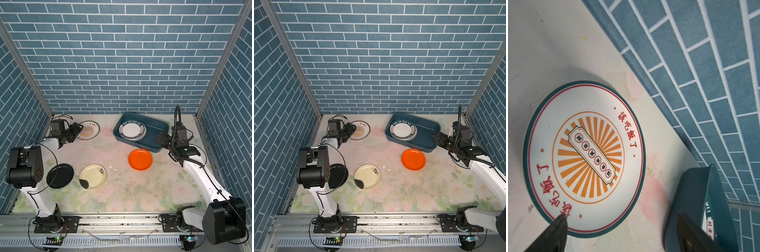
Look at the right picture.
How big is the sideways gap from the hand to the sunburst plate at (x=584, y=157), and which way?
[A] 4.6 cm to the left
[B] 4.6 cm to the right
[A]
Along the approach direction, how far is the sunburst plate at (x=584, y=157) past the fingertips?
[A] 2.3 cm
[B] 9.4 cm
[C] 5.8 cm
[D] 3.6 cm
[B]
